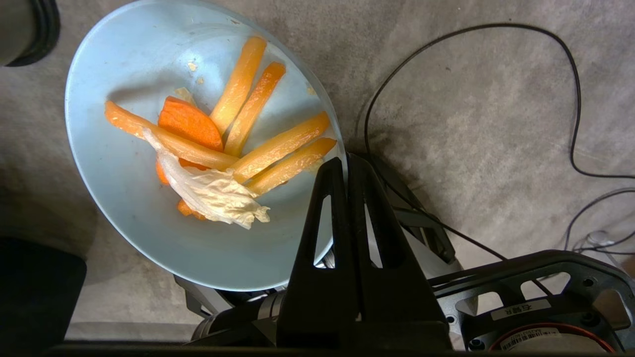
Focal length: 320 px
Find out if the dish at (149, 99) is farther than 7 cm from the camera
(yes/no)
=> yes
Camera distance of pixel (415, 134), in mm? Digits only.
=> 700
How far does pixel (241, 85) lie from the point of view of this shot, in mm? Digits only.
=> 139
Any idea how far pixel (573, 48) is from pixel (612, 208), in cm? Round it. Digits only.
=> 59
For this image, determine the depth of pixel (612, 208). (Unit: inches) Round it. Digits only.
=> 36
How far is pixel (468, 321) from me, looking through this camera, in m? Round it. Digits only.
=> 0.26
